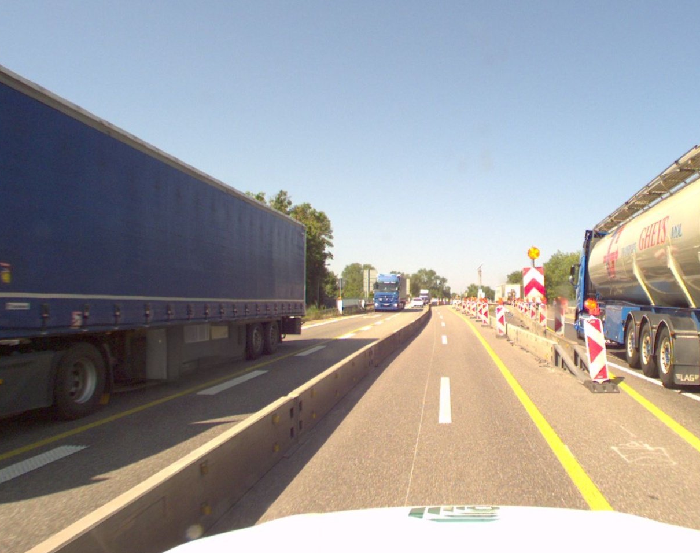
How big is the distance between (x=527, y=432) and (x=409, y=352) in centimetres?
973

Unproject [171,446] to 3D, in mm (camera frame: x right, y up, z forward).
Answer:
(-1816, -1798, 6357)

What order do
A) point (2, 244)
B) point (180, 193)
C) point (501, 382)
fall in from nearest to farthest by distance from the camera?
point (2, 244) → point (501, 382) → point (180, 193)

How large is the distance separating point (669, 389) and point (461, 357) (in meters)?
6.21

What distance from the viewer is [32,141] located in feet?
23.4

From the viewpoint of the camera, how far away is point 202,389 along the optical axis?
10.3 m

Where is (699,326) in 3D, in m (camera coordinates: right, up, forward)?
(5.23, -0.74, 7.58)

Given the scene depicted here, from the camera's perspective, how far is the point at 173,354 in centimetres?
1095

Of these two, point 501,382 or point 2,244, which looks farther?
point 501,382

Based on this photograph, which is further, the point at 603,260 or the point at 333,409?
the point at 603,260

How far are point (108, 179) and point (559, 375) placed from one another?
8.22m

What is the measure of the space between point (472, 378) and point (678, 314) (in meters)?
4.03

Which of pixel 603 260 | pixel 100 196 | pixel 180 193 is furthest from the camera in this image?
pixel 603 260

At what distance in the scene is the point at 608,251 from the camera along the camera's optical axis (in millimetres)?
13973

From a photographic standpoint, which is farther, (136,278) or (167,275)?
(167,275)

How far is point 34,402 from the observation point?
7.16 m

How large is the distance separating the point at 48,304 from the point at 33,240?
74 centimetres

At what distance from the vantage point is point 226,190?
41.8 ft

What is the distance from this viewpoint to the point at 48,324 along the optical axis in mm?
7326

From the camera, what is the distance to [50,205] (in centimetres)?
744

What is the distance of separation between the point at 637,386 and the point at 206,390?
729cm

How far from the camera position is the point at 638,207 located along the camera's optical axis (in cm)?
1276

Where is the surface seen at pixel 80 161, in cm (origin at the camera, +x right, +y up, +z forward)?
(-335, 145, 801)
